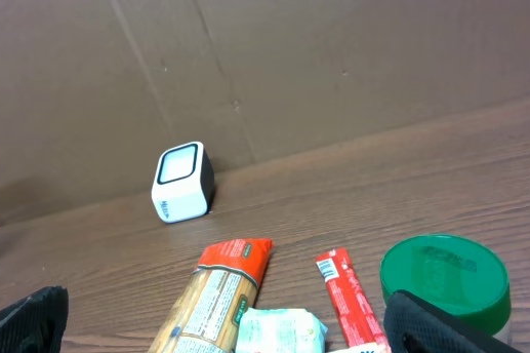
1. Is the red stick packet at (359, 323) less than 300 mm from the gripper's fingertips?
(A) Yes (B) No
(A) Yes
